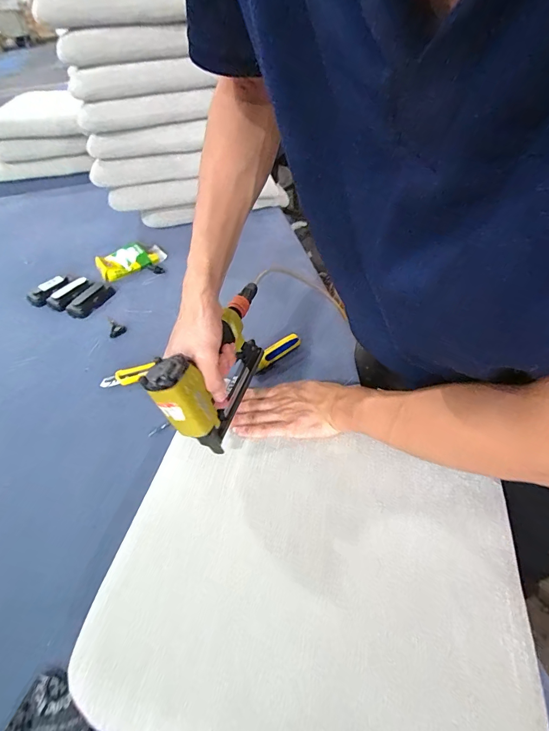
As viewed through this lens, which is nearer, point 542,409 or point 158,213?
point 542,409

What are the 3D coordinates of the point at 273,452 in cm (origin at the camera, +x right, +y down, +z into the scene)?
(-0.1, 11.4, 48.9)

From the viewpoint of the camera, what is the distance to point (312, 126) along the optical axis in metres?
0.245

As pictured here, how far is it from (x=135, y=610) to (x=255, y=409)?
267 millimetres

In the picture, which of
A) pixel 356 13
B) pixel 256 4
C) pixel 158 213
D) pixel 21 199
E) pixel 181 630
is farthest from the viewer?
pixel 21 199

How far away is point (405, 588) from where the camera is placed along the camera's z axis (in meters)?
0.379

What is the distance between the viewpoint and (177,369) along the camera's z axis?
1.255ft

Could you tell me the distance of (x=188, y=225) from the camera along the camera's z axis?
1096mm

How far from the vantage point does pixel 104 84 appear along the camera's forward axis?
84.4cm

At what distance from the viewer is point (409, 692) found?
1.076 ft

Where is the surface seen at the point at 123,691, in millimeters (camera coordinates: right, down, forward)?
(-138, 298, 340)

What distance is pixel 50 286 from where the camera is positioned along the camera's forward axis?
862 mm

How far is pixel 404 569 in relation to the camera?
0.390 metres

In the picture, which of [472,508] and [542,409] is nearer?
[542,409]

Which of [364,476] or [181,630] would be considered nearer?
[181,630]

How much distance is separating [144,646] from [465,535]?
0.350m

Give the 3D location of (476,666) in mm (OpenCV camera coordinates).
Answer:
(184, 274, 339)

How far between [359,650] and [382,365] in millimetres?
282

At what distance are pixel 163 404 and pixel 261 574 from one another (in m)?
0.207

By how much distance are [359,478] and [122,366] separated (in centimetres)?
49.5

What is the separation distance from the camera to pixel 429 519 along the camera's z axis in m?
0.419

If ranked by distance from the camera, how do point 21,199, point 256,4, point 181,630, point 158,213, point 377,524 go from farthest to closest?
point 21,199, point 158,213, point 377,524, point 181,630, point 256,4
